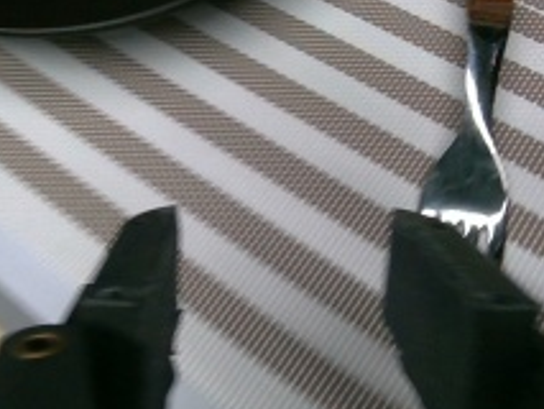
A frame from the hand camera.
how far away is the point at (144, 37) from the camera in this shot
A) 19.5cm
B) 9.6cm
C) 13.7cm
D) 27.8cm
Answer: A
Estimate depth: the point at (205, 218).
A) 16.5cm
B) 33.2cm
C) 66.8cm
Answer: A
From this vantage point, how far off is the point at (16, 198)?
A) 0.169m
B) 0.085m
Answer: A
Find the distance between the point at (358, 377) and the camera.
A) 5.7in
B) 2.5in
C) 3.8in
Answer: A
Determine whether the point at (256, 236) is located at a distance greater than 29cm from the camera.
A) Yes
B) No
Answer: B
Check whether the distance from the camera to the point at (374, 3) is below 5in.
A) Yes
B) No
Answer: B
